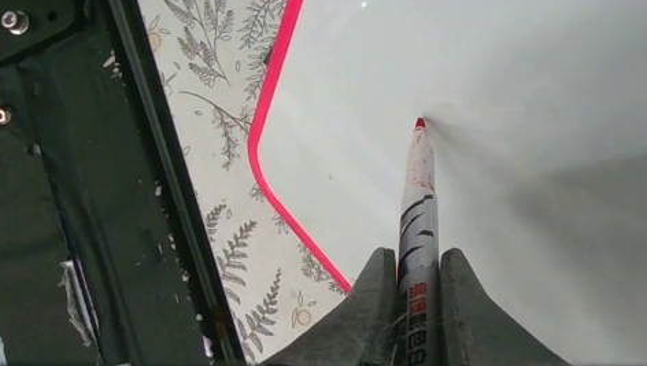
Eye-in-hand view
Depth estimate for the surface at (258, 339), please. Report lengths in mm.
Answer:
317 mm.
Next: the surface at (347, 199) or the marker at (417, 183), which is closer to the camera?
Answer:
The marker at (417, 183).
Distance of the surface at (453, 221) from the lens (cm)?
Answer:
21.0 cm.
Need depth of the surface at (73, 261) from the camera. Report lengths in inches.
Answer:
14.0 in.
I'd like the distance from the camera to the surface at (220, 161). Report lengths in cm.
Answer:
33.1 cm.
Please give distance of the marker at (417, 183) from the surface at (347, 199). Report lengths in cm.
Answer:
8.9 cm.
